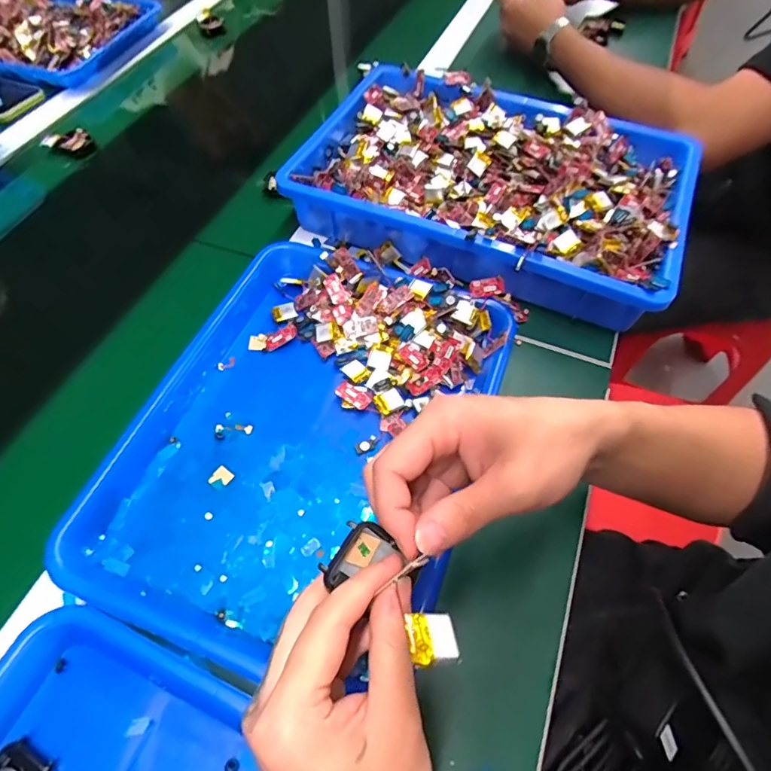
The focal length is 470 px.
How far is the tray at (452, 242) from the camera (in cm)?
49.9
